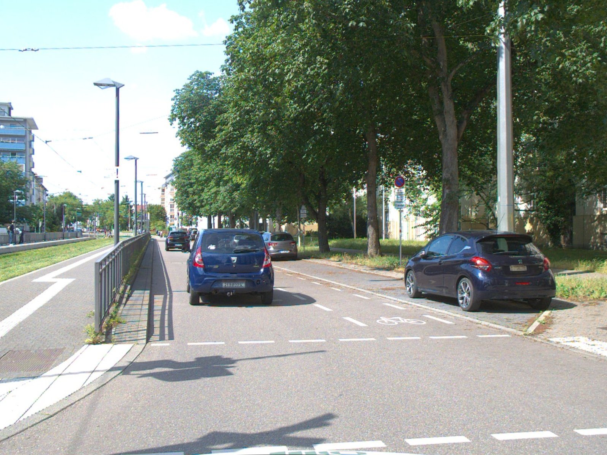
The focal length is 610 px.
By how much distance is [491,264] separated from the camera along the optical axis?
11229 millimetres

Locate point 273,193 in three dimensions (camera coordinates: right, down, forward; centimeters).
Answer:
(-164, -180, 3380)

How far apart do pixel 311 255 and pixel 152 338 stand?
25.9 m

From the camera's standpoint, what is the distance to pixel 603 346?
318 inches

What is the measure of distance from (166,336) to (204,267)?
3.17 m

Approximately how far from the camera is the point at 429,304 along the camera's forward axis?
40.9ft

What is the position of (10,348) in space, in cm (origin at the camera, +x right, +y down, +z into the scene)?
(-366, 144, 755)

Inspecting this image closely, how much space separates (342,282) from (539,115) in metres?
9.62

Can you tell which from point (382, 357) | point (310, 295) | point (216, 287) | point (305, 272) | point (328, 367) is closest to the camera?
point (328, 367)

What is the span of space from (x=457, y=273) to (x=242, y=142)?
1921 centimetres

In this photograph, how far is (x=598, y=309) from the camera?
11263 millimetres

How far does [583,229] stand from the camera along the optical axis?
41.5m

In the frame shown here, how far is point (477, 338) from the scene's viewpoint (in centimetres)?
861

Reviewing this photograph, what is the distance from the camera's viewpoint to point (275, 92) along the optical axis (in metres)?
20.2

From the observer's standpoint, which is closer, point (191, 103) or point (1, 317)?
point (1, 317)

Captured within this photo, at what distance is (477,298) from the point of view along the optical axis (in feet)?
37.1

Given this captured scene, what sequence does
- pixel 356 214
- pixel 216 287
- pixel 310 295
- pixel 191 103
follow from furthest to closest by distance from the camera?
pixel 356 214, pixel 191 103, pixel 310 295, pixel 216 287

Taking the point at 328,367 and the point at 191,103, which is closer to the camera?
the point at 328,367

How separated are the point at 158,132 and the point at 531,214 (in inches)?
1130

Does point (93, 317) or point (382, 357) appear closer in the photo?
point (382, 357)

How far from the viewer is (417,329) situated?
9269 mm

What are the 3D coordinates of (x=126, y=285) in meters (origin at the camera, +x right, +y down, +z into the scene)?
(-3.96, 1.24, 13.58)

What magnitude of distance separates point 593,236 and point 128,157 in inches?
1176
